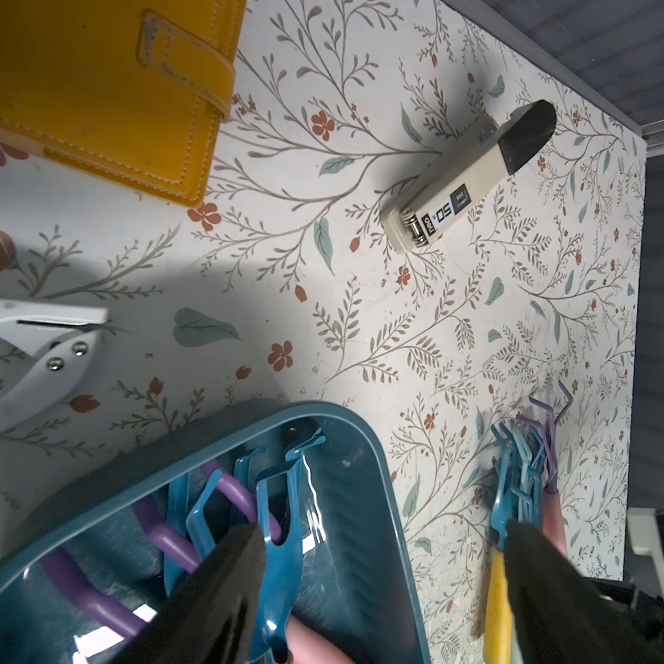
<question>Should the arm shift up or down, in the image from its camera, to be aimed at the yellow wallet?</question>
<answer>up</answer>
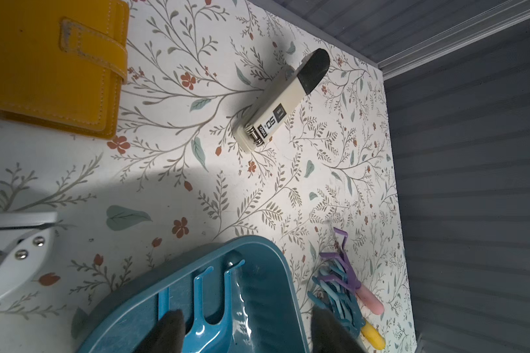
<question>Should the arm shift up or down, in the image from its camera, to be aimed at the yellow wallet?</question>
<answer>up</answer>
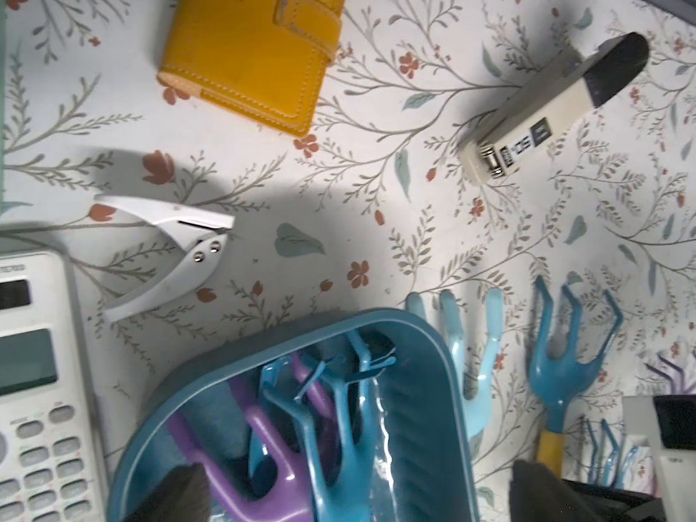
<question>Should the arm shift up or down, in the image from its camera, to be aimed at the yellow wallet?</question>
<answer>up</answer>
